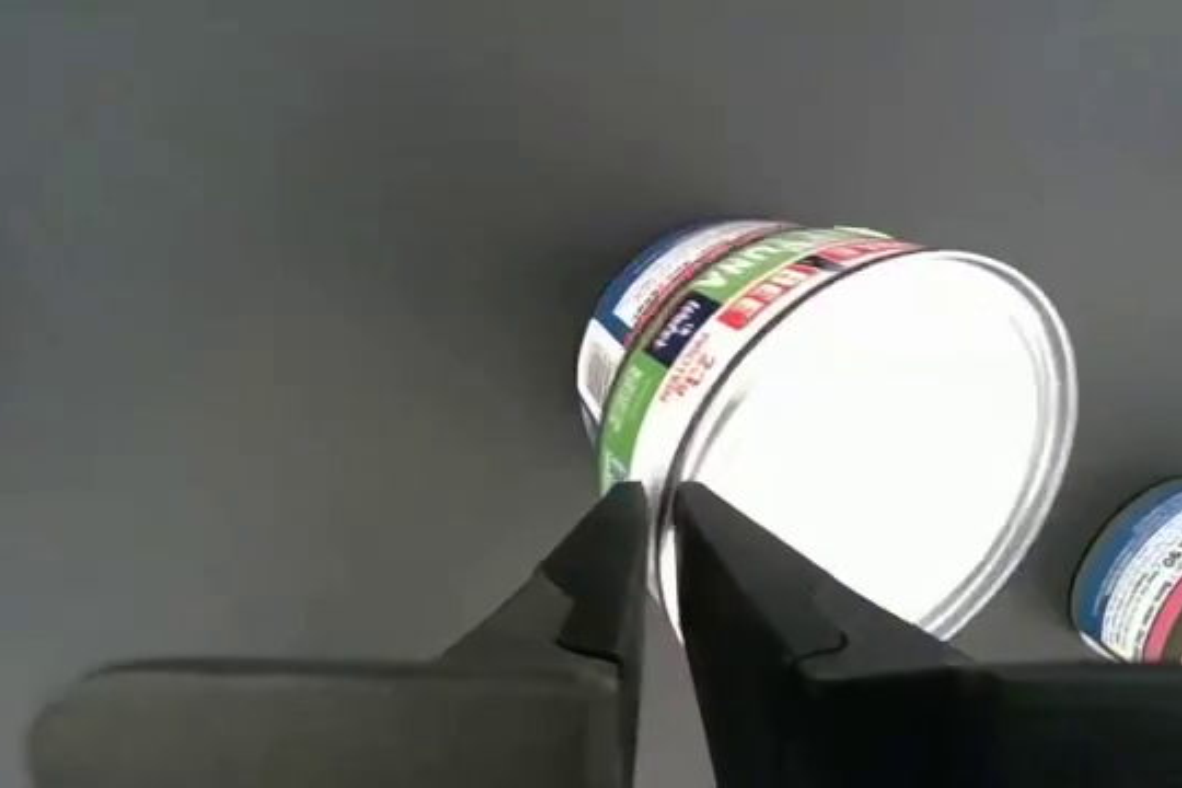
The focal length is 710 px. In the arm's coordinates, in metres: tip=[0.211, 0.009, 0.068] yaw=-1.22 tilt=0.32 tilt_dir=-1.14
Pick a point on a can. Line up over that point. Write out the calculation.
Can: at (1180, 592)
Going straight down, the gripper lands at: (539, 384)
Error right in the image ≈ 0.208 m
Error up in the image ≈ -0.084 m
Image right, in the arm's axes = (cos(yaw), sin(yaw)) = (cos(-1.22), sin(-1.22)) = (0.344, -0.939)
Image up, in the arm's axes = (-sin(yaw), cos(yaw)) = (0.939, 0.344)
Move = error right × image right + error up × image up = 0.208 × (0.344, -0.939) + (-0.084) × (0.939, 0.344) = (-0.007, -0.224) m
Target = tip + move = (0.211, 0.009) + (-0.007, -0.224) = (0.204, -0.215) m
Distance to move = √((-0.007)² + (-0.224)²) = 0.224 m
Already lined up (within 0.02 m)? 0.224 ≥ 0.02, so no
